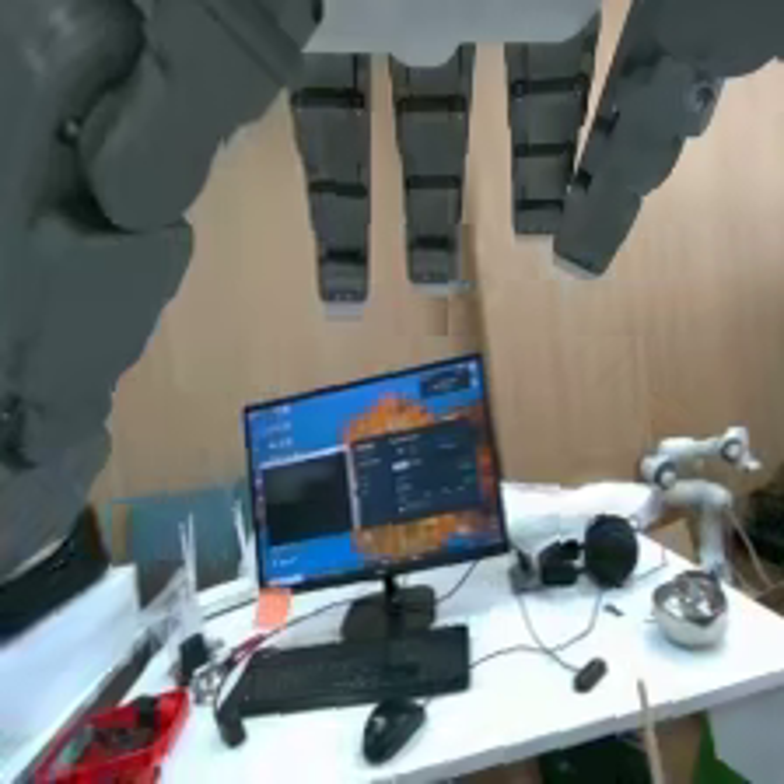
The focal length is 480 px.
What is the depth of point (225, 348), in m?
2.569
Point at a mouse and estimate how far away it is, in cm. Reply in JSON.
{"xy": [393, 722], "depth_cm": 68.2}
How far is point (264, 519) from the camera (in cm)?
104.5
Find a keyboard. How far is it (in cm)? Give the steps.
Position in the image: (432, 663)
Edge pixels: (234, 688), (466, 657)
Size in the image = √((466 - 234)² + (688 - 657)²) = 234 px
Physical size ≈ 42.5 cm
Distance = focal length × physical size / size in the image = 480 × 42.5 / 234 = 87.2 cm
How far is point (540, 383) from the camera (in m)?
2.529
